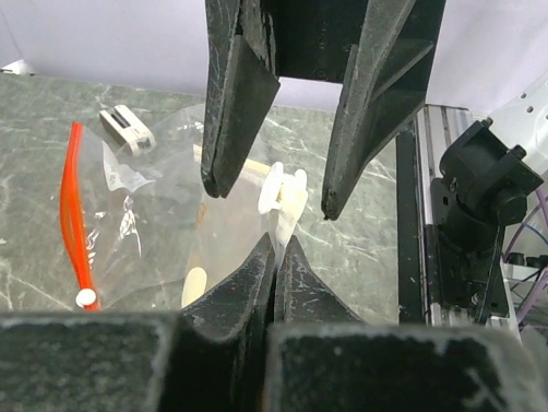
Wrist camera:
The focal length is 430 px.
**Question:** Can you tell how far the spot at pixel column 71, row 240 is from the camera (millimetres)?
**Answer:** 442 mm

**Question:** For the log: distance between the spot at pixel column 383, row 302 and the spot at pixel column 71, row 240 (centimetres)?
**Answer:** 32.6 cm

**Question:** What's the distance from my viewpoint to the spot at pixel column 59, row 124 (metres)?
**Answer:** 0.656 m

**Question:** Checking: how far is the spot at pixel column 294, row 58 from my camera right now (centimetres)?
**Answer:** 17.9 cm

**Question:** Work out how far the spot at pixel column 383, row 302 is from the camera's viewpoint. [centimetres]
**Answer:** 44.7 cm

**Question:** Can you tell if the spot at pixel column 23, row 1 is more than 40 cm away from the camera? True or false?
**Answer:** true

